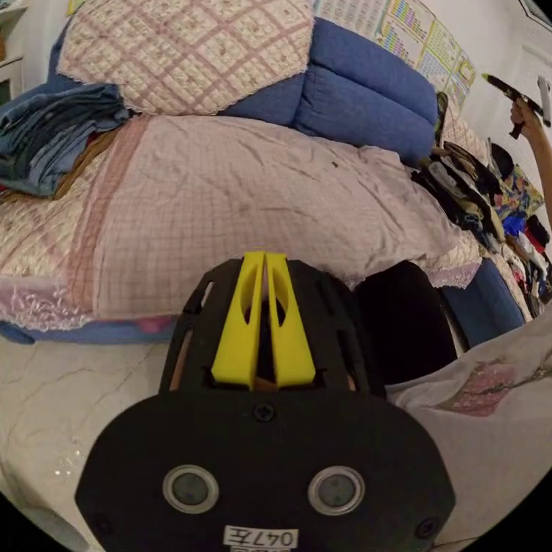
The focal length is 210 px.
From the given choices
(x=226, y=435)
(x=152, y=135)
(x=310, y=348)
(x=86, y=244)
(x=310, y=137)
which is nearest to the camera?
(x=226, y=435)

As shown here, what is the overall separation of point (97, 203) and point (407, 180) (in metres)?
1.539

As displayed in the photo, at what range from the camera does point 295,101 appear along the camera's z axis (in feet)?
2.815

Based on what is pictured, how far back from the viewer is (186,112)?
0.718m

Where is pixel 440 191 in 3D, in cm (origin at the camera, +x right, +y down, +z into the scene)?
(107.2, -51.0, 100.5)

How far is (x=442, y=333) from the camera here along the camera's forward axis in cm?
47.8

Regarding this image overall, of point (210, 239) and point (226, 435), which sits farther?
point (210, 239)

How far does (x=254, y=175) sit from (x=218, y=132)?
346 millimetres

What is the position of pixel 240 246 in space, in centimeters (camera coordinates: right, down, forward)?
(-7.5, -6.2, 43.2)

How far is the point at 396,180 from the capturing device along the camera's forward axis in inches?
39.15

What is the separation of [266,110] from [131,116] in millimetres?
670

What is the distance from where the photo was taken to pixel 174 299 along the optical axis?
362 mm

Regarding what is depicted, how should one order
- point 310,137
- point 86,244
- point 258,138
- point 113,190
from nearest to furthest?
point 86,244
point 113,190
point 258,138
point 310,137

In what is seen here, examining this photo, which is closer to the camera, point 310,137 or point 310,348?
point 310,348

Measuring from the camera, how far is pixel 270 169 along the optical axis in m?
0.635

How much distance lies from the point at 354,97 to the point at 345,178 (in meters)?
0.657

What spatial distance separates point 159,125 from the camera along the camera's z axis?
2.061 feet

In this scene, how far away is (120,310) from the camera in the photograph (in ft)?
1.042

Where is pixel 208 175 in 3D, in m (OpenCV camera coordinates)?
(-0.197, -0.292, 0.535)

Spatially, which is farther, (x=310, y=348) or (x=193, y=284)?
(x=193, y=284)

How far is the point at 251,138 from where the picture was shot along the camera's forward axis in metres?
0.742

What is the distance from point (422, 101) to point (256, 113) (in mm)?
1354

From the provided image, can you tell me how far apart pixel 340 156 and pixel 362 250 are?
0.638 meters
